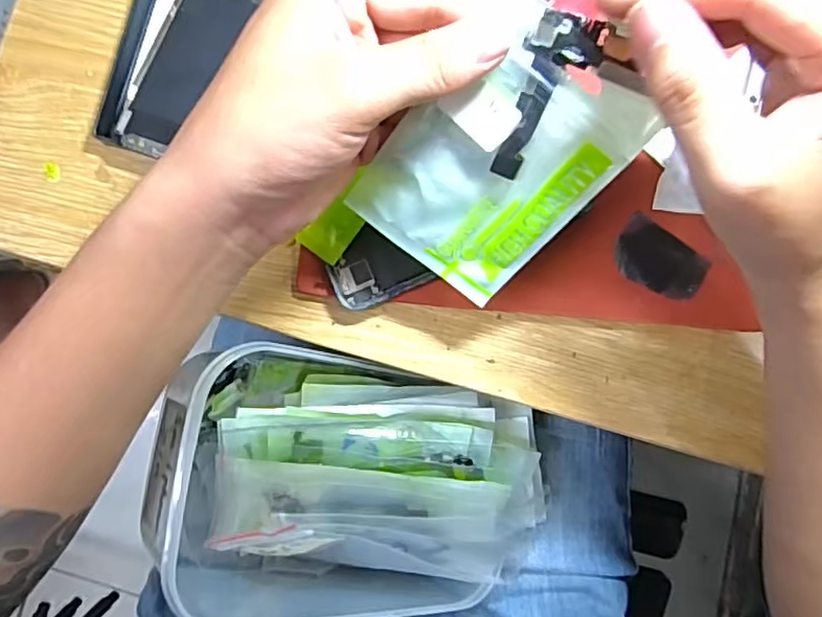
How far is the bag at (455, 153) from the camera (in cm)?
26.4
